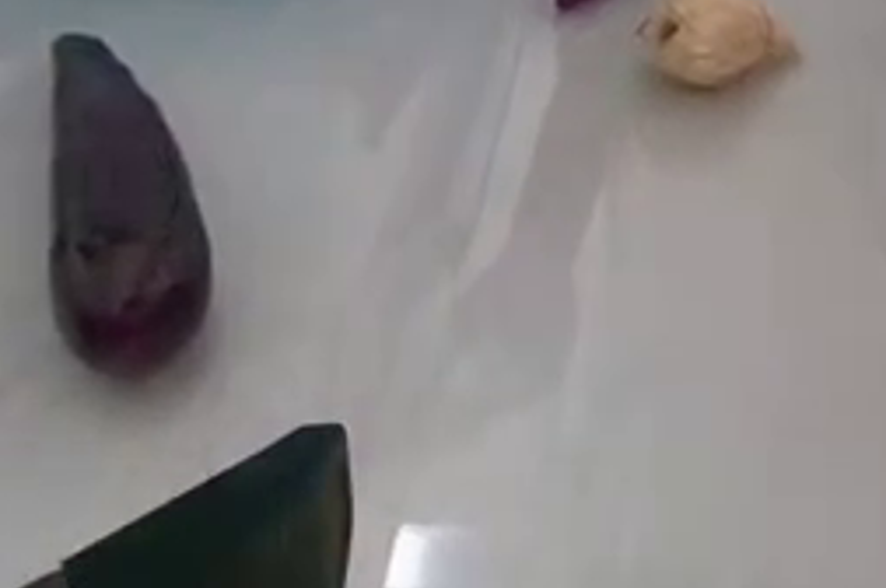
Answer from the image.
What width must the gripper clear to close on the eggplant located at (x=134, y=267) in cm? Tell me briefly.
Something like 4 cm.

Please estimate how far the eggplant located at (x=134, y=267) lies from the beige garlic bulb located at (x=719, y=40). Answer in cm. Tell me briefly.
roughly 22 cm

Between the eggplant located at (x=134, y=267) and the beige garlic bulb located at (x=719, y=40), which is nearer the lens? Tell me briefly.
The eggplant is the nearer one.

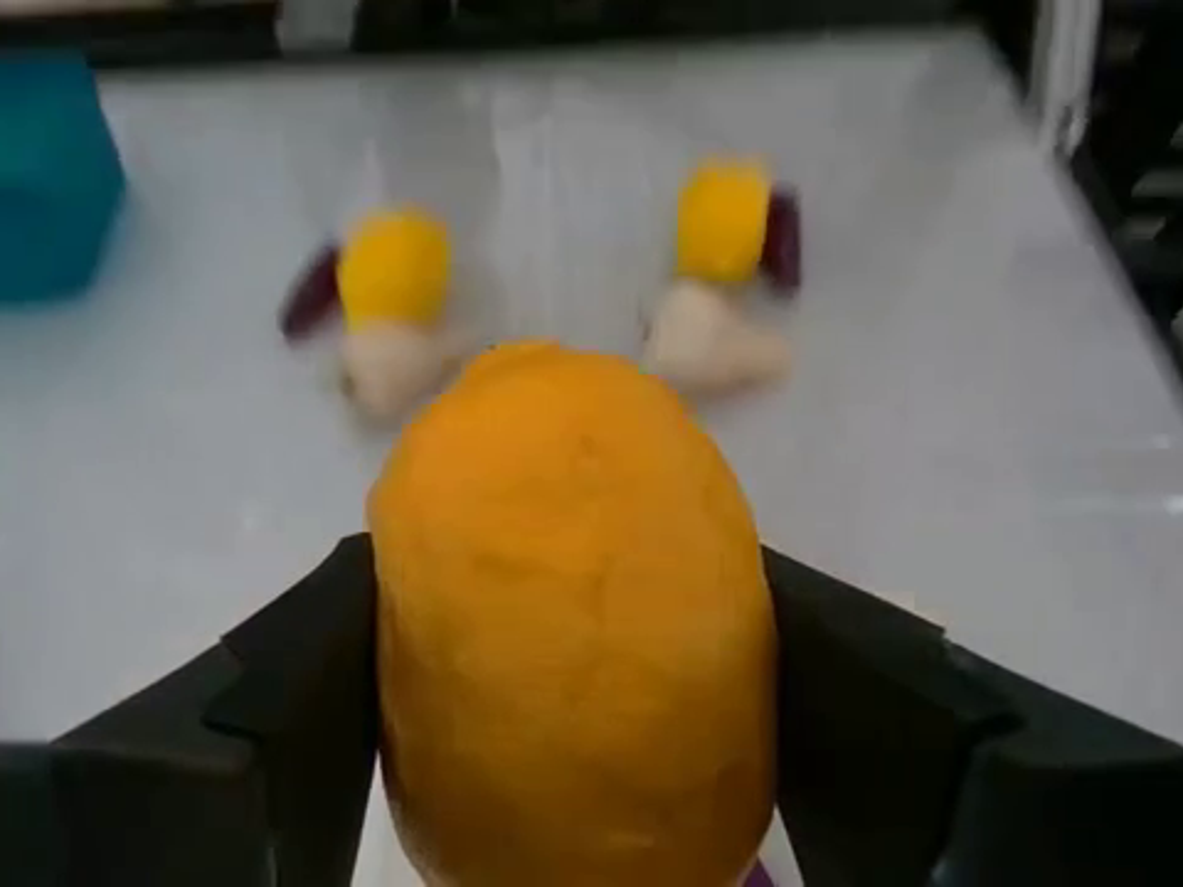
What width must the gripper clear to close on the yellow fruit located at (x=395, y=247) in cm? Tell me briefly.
Something like 5 cm.

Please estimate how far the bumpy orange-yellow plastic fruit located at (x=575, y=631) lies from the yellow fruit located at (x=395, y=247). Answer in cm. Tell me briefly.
roughly 31 cm

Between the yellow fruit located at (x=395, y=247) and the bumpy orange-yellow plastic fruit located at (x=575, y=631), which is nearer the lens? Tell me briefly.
The bumpy orange-yellow plastic fruit is the nearer one.

